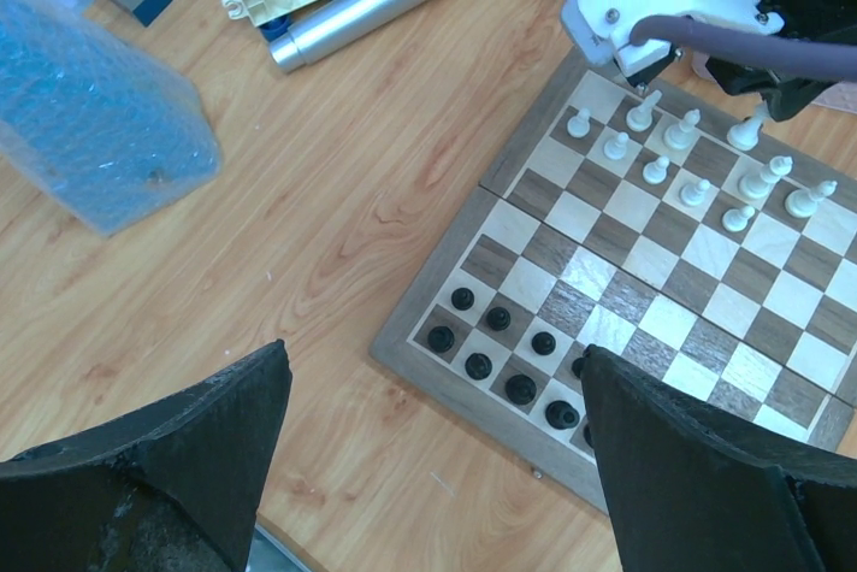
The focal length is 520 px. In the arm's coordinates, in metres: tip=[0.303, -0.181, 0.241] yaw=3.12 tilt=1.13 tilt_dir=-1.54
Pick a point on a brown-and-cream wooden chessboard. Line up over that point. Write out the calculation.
Brown-and-cream wooden chessboard: pixel (755, 313)
Where the gripper would land: (466, 391)
Offset right in the image ≈ 0.193 m
Offset up in the image ≈ 0.052 m
Image right, in the arm's axes = (cos(yaw), sin(yaw)) = (cos(3.12), sin(3.12)) = (-1.000, 0.022)
Image up, in the arm's axes = (-sin(yaw), cos(yaw)) = (-0.022, -1.000)
Move = offset right × image right + offset up × image up = 0.193 × (-1.000, 0.022) + 0.052 × (-0.022, -1.000) = (-0.194, -0.048) m
New position = tip + move = (0.303, -0.181) + (-0.194, -0.048) = (0.109, -0.229) m
Length of the move = √((-0.194)² + (-0.048)²) = 0.200 m
Lined up before moving (within 0.02 m)? 0.200 ≥ 0.02, so no
